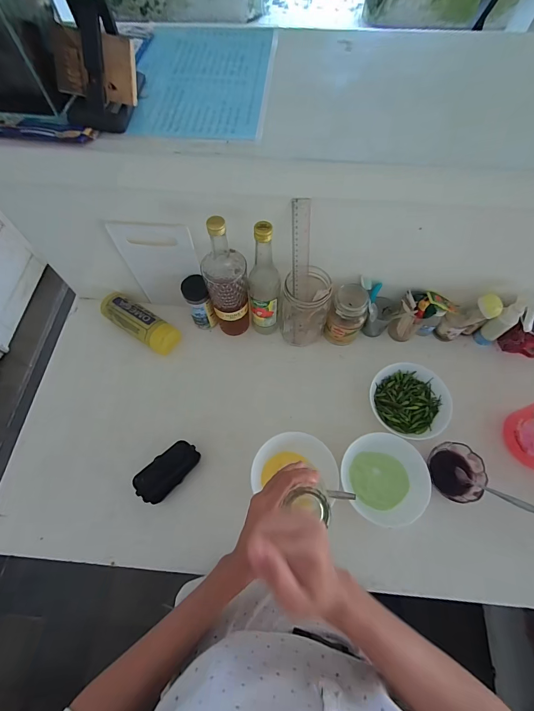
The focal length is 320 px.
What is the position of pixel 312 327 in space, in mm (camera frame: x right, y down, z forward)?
(91, -56, 650)

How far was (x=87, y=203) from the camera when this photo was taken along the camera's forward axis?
669mm

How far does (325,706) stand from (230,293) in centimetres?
50.5

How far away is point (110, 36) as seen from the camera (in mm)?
394

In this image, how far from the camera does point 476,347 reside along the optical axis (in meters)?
0.689

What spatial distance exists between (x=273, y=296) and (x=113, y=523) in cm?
48.1

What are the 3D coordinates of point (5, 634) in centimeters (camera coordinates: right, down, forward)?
(-86.7, 92.4, 107.3)

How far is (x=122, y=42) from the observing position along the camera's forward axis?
0.396m

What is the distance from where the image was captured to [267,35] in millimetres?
522

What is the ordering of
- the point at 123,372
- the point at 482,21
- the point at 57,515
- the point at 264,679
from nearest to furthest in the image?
the point at 264,679
the point at 57,515
the point at 123,372
the point at 482,21

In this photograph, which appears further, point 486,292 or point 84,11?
point 486,292

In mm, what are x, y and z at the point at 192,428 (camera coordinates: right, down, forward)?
(-144, 142, 627)

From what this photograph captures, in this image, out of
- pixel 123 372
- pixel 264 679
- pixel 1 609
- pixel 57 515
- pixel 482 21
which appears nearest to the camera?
pixel 264 679

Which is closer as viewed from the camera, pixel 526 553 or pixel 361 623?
pixel 361 623

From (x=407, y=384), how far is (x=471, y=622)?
1009 millimetres

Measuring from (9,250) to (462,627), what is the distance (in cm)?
229.9

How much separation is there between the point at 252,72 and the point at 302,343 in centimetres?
46.0

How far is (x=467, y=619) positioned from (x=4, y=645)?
1.525 m

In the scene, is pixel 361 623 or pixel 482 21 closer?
pixel 361 623

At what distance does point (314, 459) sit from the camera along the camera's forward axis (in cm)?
55.4

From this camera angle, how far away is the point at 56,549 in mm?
532

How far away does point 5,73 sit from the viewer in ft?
1.288

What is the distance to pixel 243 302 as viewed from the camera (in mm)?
614
